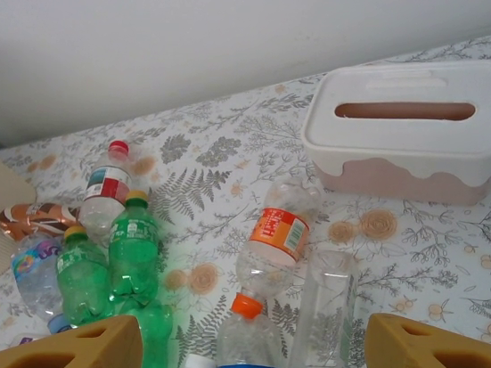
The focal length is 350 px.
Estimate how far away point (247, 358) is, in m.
0.311
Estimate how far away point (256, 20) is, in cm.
54.5
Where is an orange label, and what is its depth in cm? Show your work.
Location: (281, 229)
Edge pixels: (258, 221), (305, 242)
Span in the image = sqrt((305 - 258)^2 + (242 - 221)^2) = 51 px
Actual span ≈ 5.5 cm
Distance = focal length * actual span / span in the image = 350 * 5.5 / 51 = 37.7 cm
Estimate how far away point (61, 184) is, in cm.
65.1
